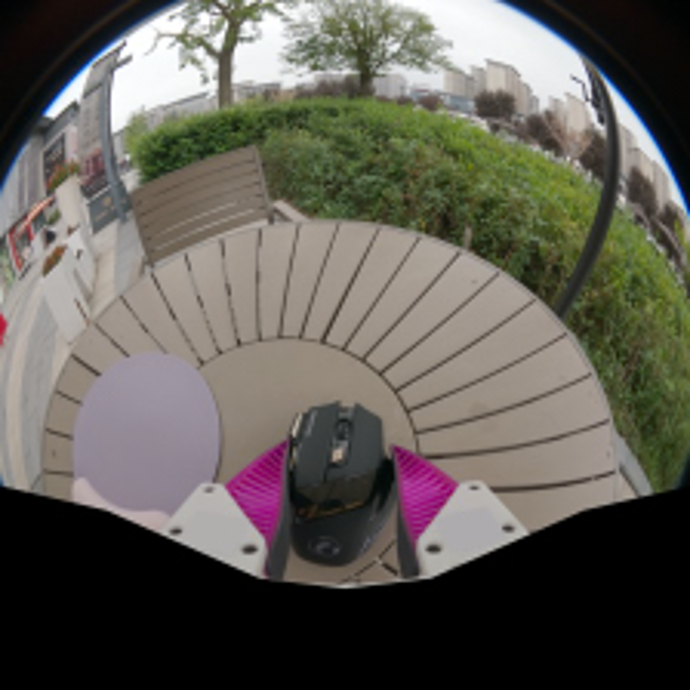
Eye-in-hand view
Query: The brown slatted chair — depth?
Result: 72.5 centimeters
